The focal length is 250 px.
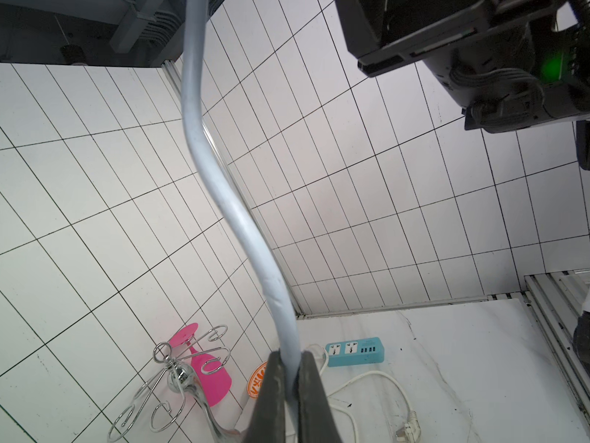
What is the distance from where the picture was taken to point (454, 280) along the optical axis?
0.706 meters

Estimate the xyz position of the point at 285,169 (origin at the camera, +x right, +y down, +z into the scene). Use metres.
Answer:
(-0.029, -0.146, 0.744)

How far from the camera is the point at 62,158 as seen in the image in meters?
0.492

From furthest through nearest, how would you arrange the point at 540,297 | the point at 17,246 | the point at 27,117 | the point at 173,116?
the point at 173,116 > the point at 540,297 > the point at 27,117 > the point at 17,246

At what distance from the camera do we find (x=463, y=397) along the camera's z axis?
0.479 meters

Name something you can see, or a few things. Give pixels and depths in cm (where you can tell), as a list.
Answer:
- cord [228,199]
- bright blue strip [354,350]: 63.6 cm

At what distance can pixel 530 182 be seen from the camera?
21.71 inches

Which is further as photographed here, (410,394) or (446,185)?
(446,185)

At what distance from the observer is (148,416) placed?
51.2cm

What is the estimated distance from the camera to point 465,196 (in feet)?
1.995

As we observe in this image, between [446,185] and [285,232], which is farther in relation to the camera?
[285,232]

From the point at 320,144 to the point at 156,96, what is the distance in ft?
1.580

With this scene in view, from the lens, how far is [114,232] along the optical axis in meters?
0.536

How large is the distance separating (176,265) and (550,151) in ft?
2.830

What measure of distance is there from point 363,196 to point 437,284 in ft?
1.056

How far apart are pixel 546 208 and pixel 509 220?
66mm

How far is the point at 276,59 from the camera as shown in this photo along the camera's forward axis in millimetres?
622

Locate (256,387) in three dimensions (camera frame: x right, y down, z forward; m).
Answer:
(-0.106, 0.419, 0.665)
